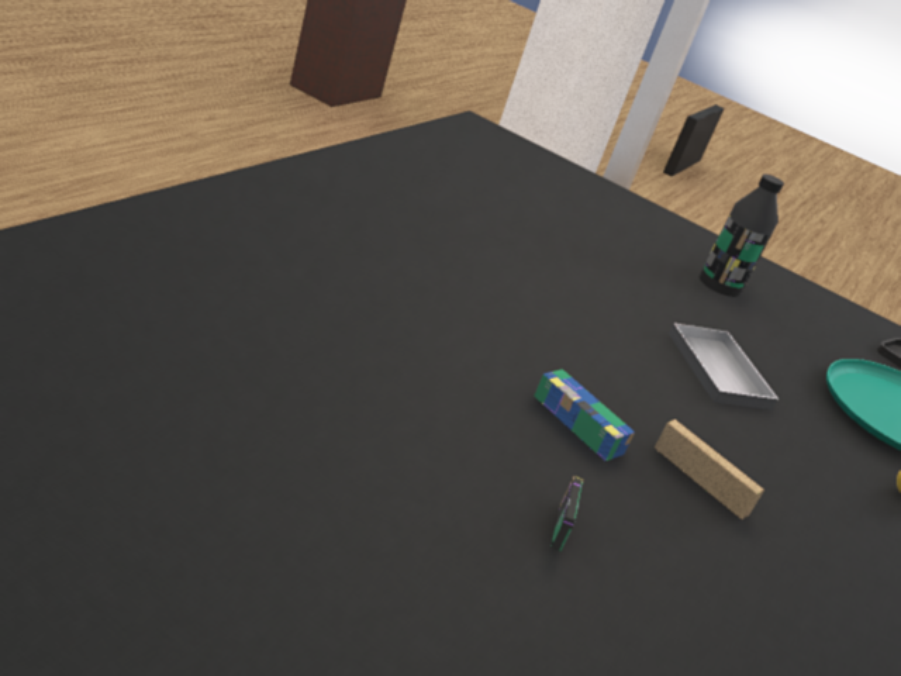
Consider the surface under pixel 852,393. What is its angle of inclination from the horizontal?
1°
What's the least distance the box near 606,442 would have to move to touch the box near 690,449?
4.3cm
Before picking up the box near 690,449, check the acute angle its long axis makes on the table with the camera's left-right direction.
48°
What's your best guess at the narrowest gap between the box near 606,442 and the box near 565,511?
9.2cm
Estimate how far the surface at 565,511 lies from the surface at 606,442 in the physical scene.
13.9cm
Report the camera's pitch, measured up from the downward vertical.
60°
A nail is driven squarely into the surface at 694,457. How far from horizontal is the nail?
1°
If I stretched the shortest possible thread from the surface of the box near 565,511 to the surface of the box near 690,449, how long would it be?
15.7cm
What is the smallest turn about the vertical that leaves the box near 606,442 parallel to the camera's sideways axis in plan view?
51°
